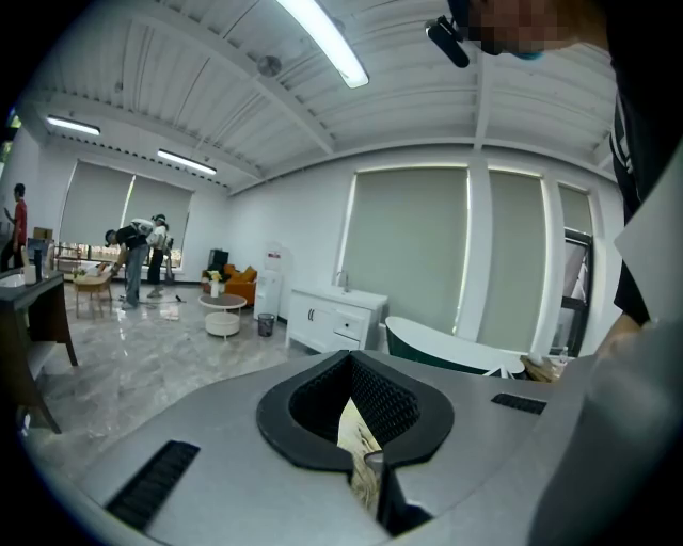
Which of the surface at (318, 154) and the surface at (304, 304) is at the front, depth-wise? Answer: surface at (304, 304)
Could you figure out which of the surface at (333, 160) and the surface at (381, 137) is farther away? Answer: surface at (333, 160)
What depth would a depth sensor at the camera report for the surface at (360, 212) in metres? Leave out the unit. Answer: 2.16
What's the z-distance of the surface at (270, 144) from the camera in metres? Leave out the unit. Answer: 2.11
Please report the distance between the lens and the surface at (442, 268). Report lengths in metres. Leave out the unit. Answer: 1.67
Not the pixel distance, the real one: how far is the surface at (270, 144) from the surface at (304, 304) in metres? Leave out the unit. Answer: 2.62
